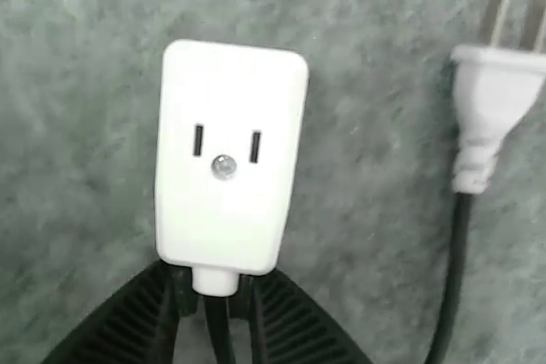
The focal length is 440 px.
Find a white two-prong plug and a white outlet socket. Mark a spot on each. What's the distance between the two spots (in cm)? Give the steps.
White two-prong plug: at (490, 82), depth: about 11.0 cm
White outlet socket: at (227, 161), depth: about 9.6 cm
Offset in the image plane: about 6.9 cm
Depth offset = 11.0 - 9.6 = 1.4 cm
Distance = sqrt(offset in the image plane^2 + depth offset^2) = sqrt(6.9^2 + 1.4^2) = 7.0 cm
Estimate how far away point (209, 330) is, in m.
0.121
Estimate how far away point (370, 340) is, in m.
0.134
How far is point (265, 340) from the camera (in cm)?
9.6
